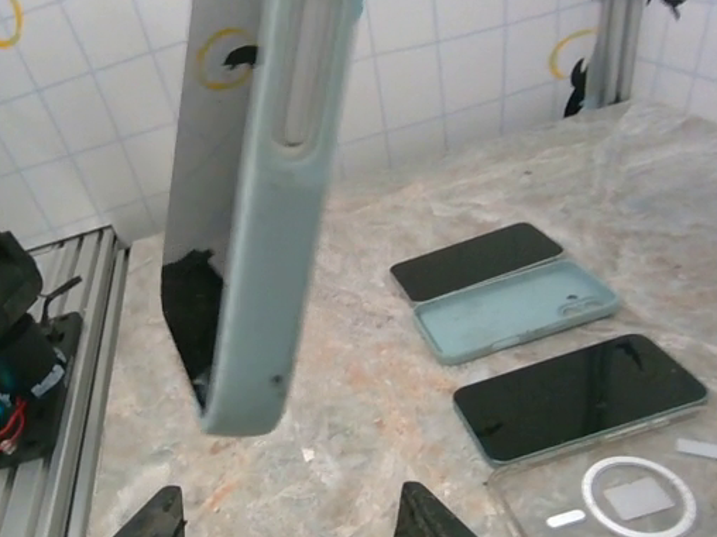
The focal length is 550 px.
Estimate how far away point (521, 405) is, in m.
0.371
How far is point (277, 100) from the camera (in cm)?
6.3
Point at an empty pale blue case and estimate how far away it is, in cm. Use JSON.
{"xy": [515, 312], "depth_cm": 44.8}
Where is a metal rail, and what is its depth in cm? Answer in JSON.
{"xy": [28, 516], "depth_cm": 40.8}
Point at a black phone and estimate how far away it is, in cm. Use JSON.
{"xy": [474, 260], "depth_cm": 51.0}
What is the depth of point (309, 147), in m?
0.065
